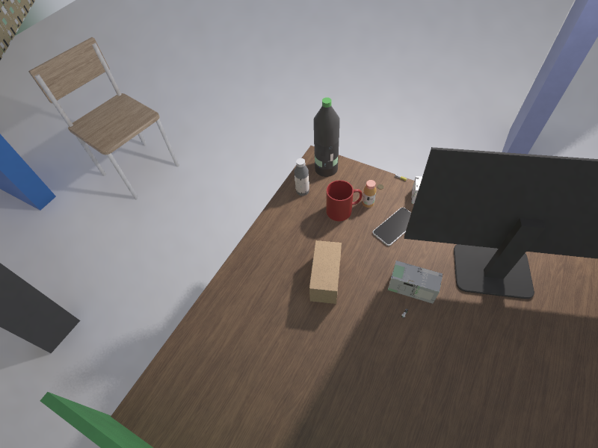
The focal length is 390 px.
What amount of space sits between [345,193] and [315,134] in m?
0.23

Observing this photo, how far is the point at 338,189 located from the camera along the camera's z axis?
4.339ft

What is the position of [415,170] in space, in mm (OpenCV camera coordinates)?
(811, -373, 2692)

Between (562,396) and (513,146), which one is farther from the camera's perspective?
(513,146)

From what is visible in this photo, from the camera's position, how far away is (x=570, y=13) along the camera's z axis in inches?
81.78

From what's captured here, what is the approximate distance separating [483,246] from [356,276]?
0.37 metres

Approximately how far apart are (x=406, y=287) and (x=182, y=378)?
0.68 m

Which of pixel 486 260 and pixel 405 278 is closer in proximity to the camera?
pixel 405 278

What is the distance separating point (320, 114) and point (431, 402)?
0.90m

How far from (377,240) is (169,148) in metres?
1.92

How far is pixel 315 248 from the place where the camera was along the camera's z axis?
3.839 ft

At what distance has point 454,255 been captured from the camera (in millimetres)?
1226

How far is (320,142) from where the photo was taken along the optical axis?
131.8cm

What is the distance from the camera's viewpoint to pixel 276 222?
4.405ft

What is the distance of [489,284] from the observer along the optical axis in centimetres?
115.5

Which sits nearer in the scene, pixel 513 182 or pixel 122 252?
pixel 513 182

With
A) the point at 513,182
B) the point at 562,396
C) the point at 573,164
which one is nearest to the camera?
the point at 573,164

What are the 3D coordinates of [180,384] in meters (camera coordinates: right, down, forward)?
(-0.321, 0.437, 1.046)

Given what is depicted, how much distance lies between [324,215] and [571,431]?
885 millimetres

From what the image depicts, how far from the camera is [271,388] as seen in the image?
1028 mm

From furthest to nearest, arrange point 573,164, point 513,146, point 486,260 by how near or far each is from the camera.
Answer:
point 513,146
point 486,260
point 573,164

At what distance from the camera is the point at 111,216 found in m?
2.60

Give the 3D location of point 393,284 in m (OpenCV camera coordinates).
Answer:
(0.277, 0.176, 1.132)
